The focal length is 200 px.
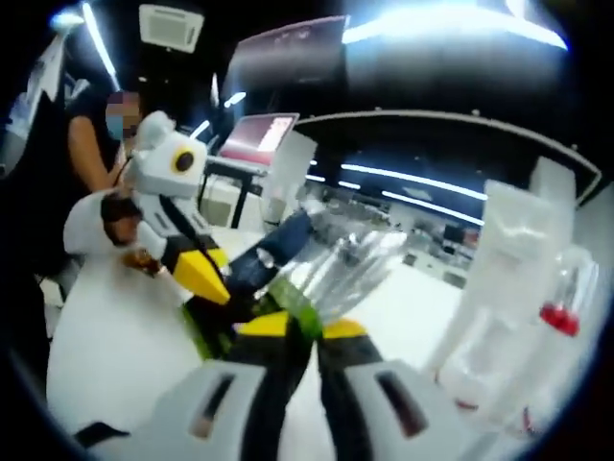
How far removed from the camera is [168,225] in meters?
0.143

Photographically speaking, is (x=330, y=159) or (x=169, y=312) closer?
(x=169, y=312)

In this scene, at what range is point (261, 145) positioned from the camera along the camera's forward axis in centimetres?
67.1

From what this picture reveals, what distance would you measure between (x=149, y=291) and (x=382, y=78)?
2.927 m

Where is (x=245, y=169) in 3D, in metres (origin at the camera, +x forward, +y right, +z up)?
(0.556, -0.178, 0.171)

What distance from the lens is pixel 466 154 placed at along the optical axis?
2.398 meters

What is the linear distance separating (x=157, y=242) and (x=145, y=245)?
16 mm

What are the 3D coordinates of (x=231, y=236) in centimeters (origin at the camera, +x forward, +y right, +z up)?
(45.5, -17.5, -2.1)

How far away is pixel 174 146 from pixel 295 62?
2.203ft

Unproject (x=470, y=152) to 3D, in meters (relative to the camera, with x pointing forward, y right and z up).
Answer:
(2.284, 2.702, 1.236)

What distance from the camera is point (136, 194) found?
136mm

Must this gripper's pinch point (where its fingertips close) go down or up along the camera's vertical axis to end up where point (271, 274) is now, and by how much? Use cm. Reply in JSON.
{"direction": "up", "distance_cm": 2.2}

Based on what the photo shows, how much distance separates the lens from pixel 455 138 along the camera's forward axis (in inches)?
89.44

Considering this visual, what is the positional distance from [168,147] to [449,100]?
2.854 meters

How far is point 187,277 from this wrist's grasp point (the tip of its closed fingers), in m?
0.101

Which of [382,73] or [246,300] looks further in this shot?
[382,73]

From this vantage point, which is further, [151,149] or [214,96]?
[214,96]

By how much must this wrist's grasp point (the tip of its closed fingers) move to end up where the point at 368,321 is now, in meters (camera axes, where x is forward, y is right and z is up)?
(0.135, 0.082, -0.082)

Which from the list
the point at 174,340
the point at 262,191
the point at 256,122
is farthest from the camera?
the point at 262,191

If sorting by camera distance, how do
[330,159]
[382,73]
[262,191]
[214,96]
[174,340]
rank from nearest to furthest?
[174,340]
[214,96]
[382,73]
[262,191]
[330,159]

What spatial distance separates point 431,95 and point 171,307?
294.2 cm

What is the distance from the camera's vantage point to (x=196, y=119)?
3.905m

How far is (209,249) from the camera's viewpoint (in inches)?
6.40

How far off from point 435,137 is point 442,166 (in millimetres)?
955

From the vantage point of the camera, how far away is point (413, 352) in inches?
7.66

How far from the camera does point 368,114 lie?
2854 millimetres

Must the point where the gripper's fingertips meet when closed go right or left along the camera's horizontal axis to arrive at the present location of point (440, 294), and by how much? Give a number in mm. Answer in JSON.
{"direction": "right", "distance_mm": 444}
